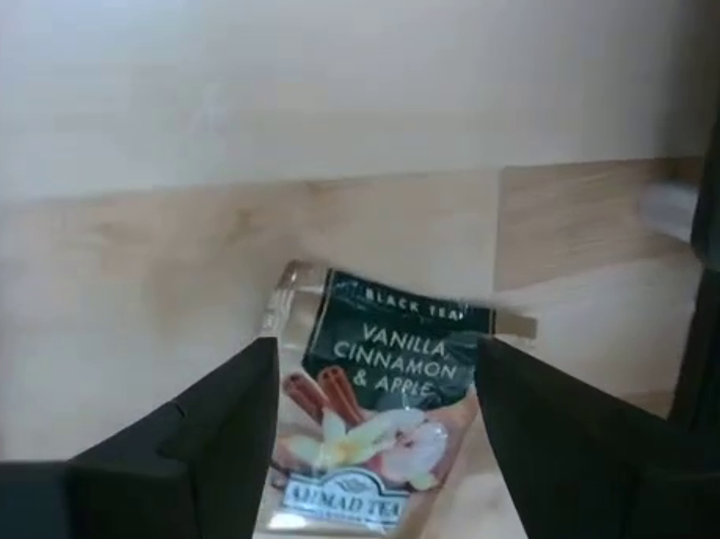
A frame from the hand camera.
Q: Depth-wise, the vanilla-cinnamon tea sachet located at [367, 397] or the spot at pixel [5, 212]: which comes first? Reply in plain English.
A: Between the spot at pixel [5, 212] and the vanilla-cinnamon tea sachet located at [367, 397], the nearer to the camera turns out to be the spot at pixel [5, 212].
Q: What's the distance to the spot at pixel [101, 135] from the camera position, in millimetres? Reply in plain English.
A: The spot at pixel [101, 135] sits 98 millimetres from the camera.
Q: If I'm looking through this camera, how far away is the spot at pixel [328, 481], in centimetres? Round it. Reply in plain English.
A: The camera is separated from the spot at pixel [328, 481] by 12 centimetres.
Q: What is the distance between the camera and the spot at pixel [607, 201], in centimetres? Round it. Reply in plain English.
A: In camera coordinates, the spot at pixel [607, 201] has a depth of 12 centimetres.
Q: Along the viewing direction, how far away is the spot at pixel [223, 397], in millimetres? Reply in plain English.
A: The spot at pixel [223, 397] lies at roughly 75 millimetres from the camera.
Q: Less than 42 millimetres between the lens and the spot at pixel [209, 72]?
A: nope
